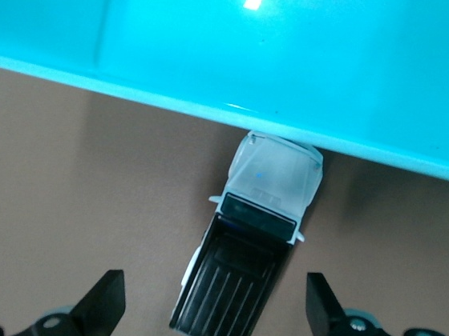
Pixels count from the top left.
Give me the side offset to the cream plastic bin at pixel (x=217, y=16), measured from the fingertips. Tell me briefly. I don't see any cream plastic bin in this image.
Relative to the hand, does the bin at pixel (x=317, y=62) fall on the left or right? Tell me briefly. For the bin at pixel (x=317, y=62), it's right.
